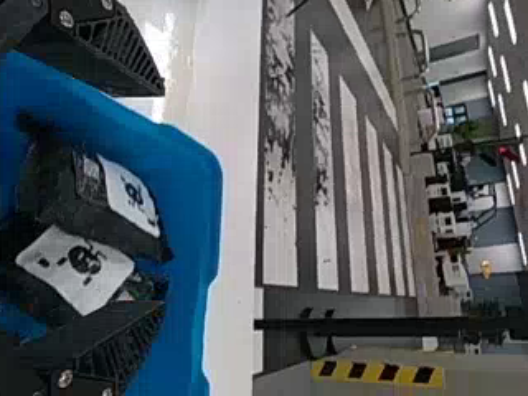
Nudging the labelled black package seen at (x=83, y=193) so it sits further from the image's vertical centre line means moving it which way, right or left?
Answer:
Left.
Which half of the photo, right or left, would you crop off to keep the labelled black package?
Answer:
Right.
